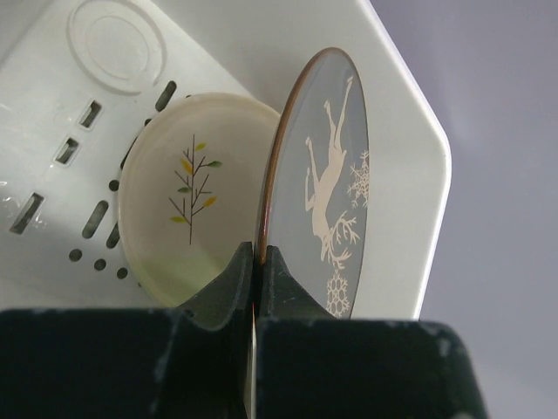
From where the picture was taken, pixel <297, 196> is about 19.1 cm away.
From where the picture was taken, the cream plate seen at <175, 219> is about 27.3 cm away.
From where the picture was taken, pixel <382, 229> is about 34.2 cm away.
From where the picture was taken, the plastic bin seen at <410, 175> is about 34.7 cm away.
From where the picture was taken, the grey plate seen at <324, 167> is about 22.3 cm away.
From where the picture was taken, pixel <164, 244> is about 26.6 cm away.
